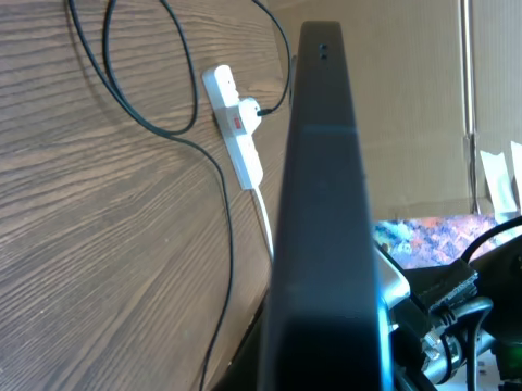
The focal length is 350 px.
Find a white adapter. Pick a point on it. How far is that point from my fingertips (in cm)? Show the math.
Where the fingertips would meet: at (289, 321), depth ≈ 9.5 cm
White adapter: at (239, 120), depth ≈ 53.9 cm
Forward = object depth - fingertip depth = 53.9 - 9.5 = 44.4 cm
Right of the fingertips ≈ -8.0 cm
Down from the fingertips ≈ -15.0 cm
Distance = √(forward² + right² + down²) = √(44.4² + (-8.0)² + (-15.0)²) = 47.5 cm
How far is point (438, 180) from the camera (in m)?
0.915
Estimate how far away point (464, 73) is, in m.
0.804
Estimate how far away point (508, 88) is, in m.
0.794
